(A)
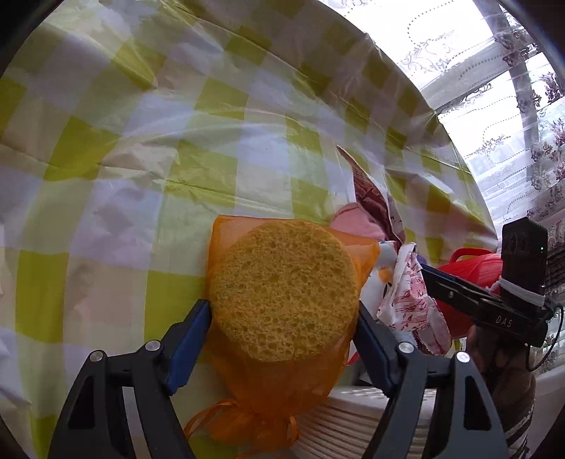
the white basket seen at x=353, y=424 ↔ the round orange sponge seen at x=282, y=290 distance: 9 centimetres.
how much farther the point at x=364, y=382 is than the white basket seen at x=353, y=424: 9 centimetres.
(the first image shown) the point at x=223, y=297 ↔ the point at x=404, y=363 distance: 8 centimetres.
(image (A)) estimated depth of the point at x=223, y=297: 10 centimetres.
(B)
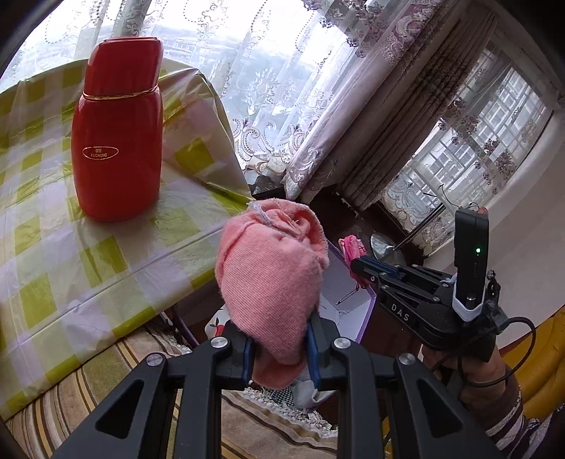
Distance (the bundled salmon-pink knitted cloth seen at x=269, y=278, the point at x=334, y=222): 163 centimetres.
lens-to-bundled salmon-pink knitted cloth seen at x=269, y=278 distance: 9 centimetres.
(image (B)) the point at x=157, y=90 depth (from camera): 17 centimetres.
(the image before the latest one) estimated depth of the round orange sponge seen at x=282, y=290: 10 centimetres.
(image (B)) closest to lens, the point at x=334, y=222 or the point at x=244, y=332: The point at x=244, y=332.
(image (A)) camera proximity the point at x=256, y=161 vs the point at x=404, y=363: The point at x=404, y=363.
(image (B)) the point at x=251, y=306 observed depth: 9 centimetres.
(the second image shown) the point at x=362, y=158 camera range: 148 centimetres.
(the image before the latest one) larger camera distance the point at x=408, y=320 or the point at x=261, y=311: The point at x=408, y=320.
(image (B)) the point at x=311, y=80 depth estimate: 80 centimetres.
